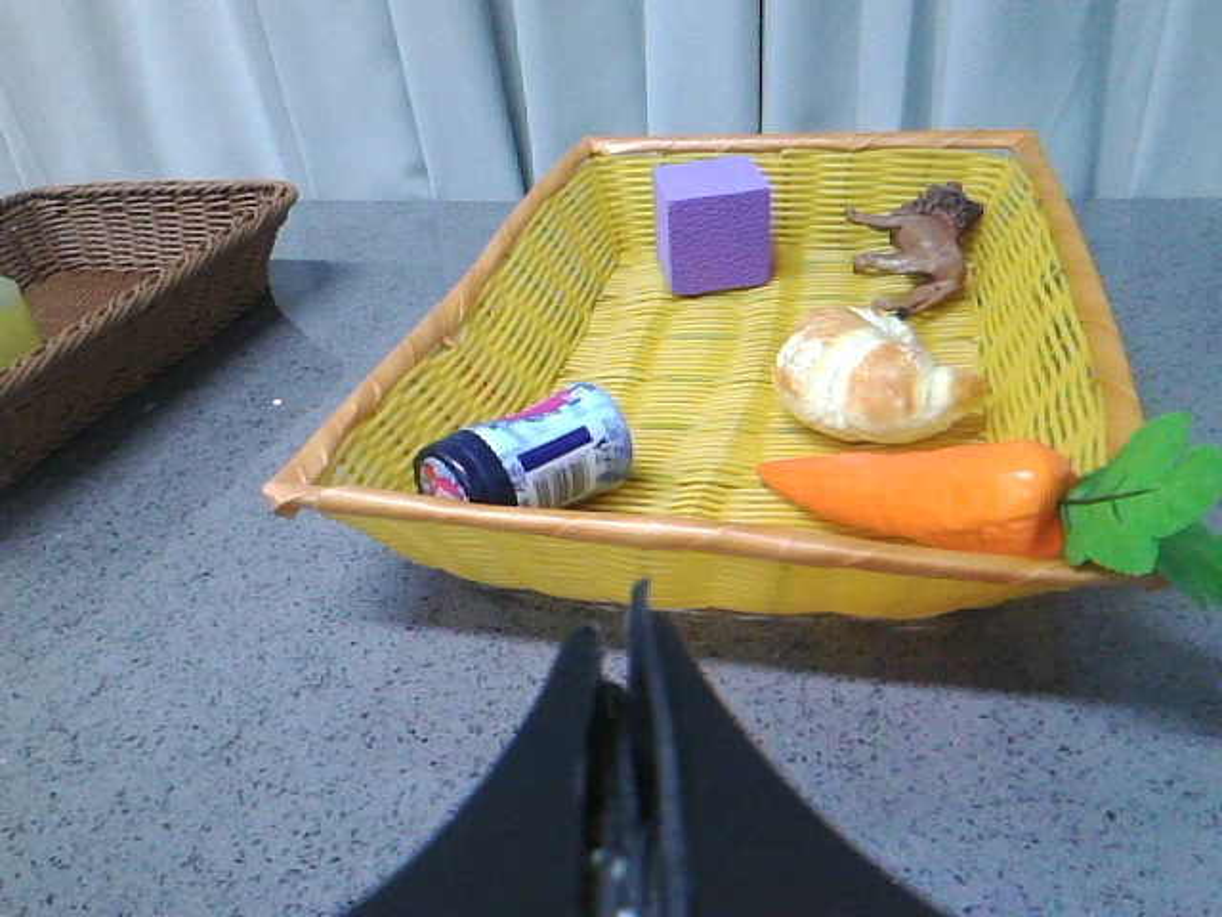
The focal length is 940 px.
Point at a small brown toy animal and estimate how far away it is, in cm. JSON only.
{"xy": [927, 228], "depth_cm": 53.2}
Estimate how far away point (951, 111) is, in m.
0.679
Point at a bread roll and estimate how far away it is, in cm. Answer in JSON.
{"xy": [860, 377], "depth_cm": 40.5}
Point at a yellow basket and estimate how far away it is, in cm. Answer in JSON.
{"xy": [562, 304], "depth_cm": 54.3}
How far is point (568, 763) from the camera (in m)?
0.081
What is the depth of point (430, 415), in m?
0.421
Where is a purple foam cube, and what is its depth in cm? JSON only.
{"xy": [715, 201], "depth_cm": 52.9}
